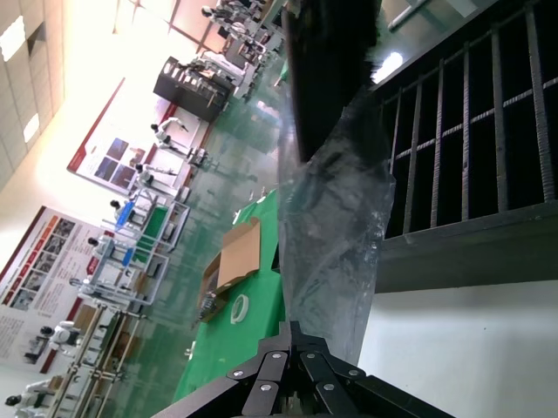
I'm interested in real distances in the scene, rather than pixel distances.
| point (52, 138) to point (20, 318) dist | 360 cm |
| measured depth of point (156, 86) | 788 cm |
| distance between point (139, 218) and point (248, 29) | 393 cm |
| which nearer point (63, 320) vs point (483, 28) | point (483, 28) |
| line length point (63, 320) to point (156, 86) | 536 cm |
